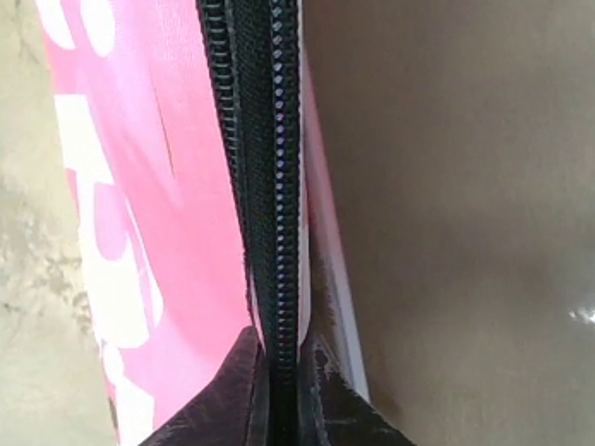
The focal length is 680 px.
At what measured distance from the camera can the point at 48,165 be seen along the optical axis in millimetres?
325

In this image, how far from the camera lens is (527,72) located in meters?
0.165

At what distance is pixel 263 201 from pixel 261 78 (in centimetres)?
1.7

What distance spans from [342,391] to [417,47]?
0.111 metres

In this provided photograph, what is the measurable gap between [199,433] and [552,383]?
125 mm

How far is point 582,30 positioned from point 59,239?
0.263 metres

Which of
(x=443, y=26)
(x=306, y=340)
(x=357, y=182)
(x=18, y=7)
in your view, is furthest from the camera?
(x=18, y=7)

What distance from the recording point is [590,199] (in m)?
0.162

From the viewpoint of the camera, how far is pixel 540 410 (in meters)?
0.184

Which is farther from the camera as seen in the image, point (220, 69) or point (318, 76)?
point (318, 76)

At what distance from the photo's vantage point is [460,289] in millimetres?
191

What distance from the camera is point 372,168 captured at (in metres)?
0.201

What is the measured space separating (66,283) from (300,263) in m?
0.268

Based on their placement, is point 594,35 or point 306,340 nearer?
point 306,340

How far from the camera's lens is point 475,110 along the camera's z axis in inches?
6.95

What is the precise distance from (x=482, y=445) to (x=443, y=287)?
5.0cm

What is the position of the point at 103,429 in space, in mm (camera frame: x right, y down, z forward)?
(-105, 111, 357)

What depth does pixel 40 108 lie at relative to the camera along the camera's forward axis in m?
0.317

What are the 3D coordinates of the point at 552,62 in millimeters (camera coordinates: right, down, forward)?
(60, -38, 161)

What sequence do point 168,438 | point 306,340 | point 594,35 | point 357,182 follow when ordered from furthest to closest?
point 357,182
point 594,35
point 306,340
point 168,438

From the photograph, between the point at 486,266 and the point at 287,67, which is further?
the point at 486,266

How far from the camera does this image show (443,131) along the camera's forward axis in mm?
184

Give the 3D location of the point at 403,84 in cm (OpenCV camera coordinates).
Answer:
(2.9, -3.8, 18.8)
